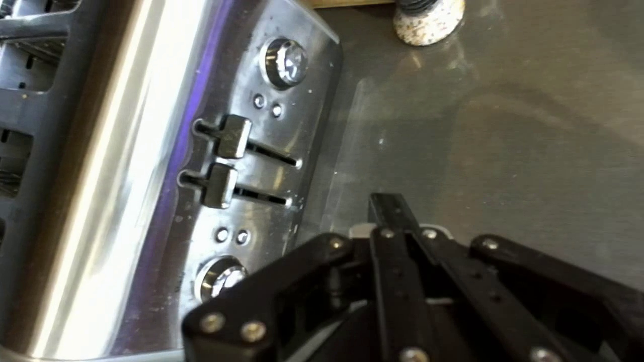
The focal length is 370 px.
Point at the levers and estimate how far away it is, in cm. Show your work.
Location: (220, 185)
Edge pixels: (215, 207), (225, 164)
Size in pixels = sqrt((225 - 215)**2 + (207 - 164)**2) = 44 px
True size ~ 2.9 cm
Depth = focal length * true size / size in pixels = 370 * 2.9 / 44 = 24.4 cm
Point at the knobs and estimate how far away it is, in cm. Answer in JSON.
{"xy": [286, 62], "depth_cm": 27.6}
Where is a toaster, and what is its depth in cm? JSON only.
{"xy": [165, 176], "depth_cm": 22.4}
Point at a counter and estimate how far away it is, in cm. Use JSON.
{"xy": [502, 161], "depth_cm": 28.3}
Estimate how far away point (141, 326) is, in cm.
22.4
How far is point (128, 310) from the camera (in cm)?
21.7
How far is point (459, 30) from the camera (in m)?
0.320
